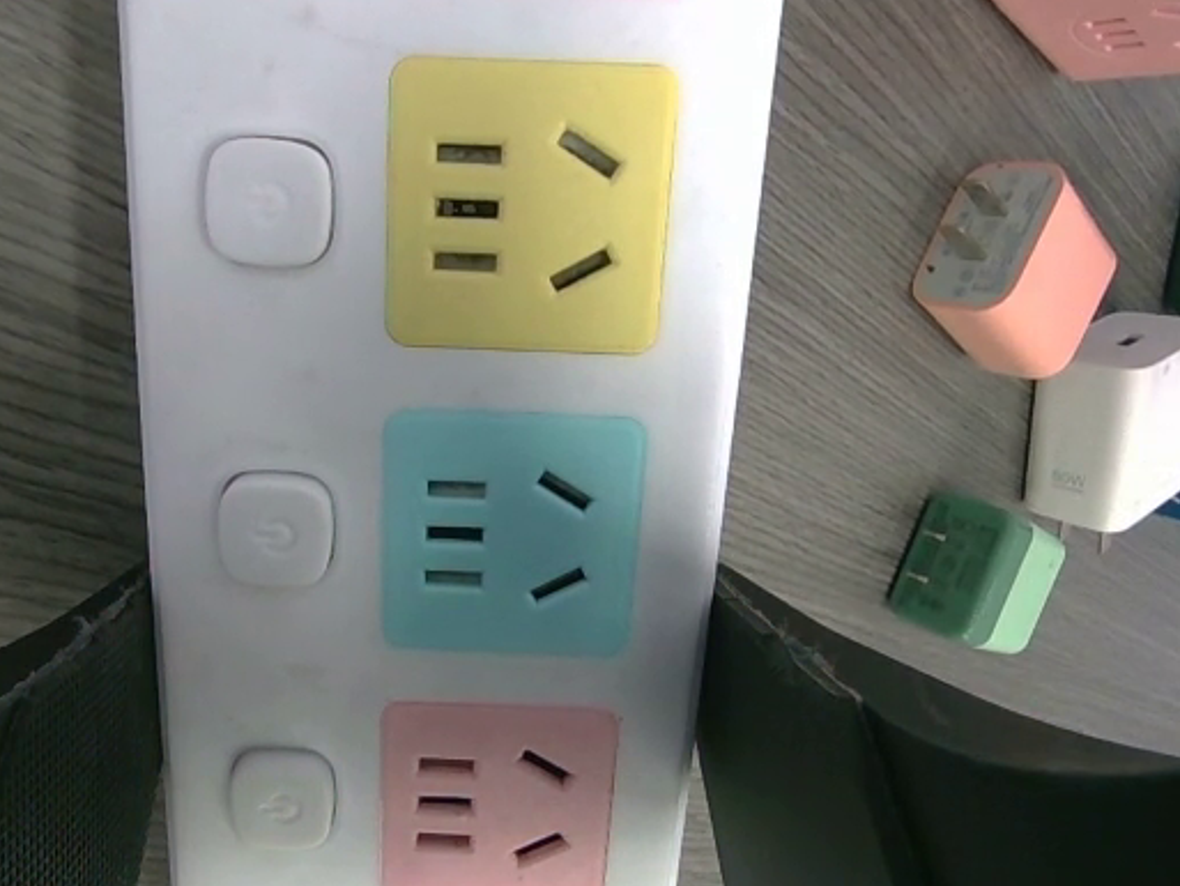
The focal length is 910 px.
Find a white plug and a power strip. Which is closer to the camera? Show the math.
White plug: at (1114, 417), depth ≈ 27.0 cm
Power strip: at (445, 146), depth ≈ 10.6 cm
Comparison: 10.6 < 27.0
Closer: power strip
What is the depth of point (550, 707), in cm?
12.6
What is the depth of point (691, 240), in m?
0.108
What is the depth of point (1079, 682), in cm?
38.0
